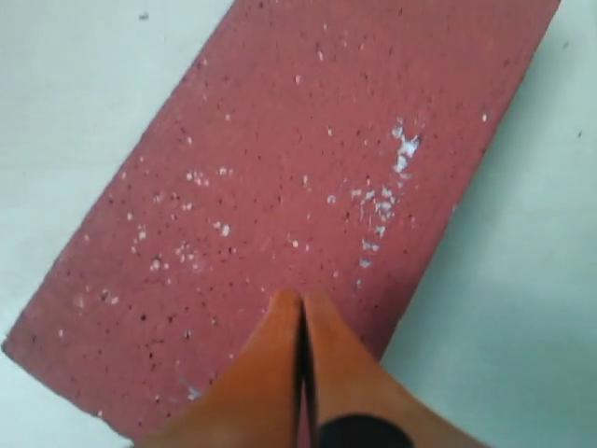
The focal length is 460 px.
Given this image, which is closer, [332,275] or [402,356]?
[332,275]

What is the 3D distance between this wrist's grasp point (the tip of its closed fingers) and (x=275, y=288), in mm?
44

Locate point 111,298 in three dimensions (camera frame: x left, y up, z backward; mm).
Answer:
(64, -33, -159)

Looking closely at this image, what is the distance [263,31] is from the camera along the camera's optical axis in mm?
180

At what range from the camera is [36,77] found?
23.2cm

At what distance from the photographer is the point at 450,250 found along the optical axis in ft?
0.734

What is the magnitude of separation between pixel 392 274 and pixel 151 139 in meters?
0.100

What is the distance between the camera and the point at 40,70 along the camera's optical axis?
0.762 ft

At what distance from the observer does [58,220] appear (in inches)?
8.53

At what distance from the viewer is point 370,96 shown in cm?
17.7

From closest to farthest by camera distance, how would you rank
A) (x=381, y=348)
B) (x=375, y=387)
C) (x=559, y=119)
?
(x=375, y=387) < (x=381, y=348) < (x=559, y=119)

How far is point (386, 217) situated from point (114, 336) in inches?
4.10

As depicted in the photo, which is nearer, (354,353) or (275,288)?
(354,353)

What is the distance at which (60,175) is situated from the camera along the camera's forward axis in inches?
8.72

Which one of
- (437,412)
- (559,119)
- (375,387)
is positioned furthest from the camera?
(559,119)

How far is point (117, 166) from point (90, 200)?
0.065ft

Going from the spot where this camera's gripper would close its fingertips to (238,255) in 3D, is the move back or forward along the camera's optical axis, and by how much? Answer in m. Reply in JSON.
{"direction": "forward", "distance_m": 0.045}

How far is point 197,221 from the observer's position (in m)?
0.165

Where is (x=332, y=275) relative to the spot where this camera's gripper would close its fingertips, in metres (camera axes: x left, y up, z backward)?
(-0.011, 0.006, -0.045)

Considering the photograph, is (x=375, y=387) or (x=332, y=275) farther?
(x=332, y=275)

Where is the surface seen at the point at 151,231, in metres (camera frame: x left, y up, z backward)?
(0.052, -0.010, -0.164)

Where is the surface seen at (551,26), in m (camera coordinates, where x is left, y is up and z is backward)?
(-0.140, 0.097, -0.255)

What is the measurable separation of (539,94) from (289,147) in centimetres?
15.4

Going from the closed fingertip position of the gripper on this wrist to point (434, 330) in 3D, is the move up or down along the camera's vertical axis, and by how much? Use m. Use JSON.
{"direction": "down", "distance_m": 0.028}

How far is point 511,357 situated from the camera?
0.214 meters

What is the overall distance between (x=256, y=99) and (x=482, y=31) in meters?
0.094

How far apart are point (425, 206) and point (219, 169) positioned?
0.254 ft
